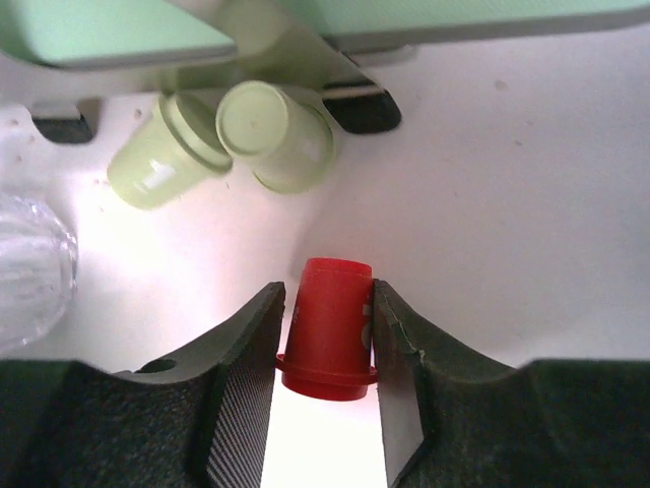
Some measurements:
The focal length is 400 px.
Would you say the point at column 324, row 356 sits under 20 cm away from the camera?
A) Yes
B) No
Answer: A
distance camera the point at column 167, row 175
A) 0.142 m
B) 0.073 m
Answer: A
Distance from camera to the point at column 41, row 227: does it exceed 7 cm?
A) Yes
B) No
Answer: A
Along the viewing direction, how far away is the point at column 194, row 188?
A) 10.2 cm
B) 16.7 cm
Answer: B
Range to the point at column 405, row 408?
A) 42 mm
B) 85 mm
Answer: B
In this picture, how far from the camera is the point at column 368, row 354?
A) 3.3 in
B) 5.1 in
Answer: B
